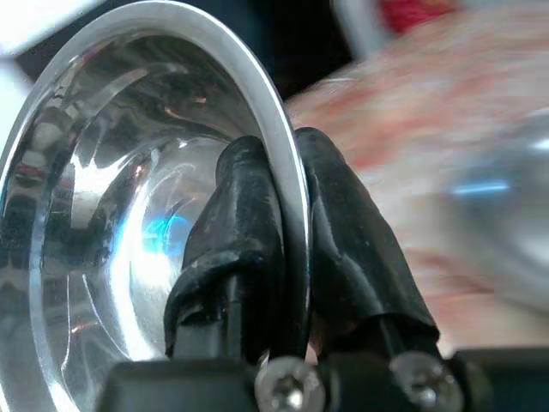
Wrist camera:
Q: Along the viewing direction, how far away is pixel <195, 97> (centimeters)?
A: 11.8cm
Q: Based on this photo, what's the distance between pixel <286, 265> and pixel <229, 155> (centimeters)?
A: 2.8cm
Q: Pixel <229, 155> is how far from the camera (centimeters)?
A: 7.6cm
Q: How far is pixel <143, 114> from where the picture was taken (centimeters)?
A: 13.3cm
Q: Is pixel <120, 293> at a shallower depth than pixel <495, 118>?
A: yes
